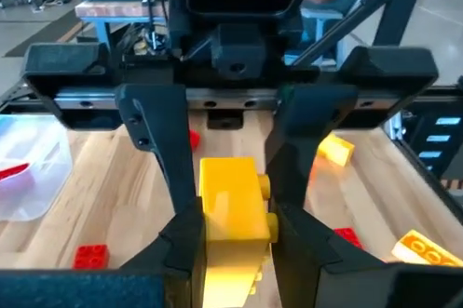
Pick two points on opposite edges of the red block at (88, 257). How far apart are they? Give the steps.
Actual size ~ 3.6 cm
Opposite edges: (74, 257), (108, 257)
Apparent size = 108 - 74 = 34 px
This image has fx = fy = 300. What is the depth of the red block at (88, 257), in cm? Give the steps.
Depth = focal length * actual size / apparent size = 300 * 3.6 / 34 = 31.8 cm
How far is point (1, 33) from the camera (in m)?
3.915
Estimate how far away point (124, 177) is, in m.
0.455
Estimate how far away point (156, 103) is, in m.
0.130
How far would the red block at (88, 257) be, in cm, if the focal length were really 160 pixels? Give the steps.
Depth = focal length * actual size / apparent size = 160 * 3.6 / 34 = 16.9 cm
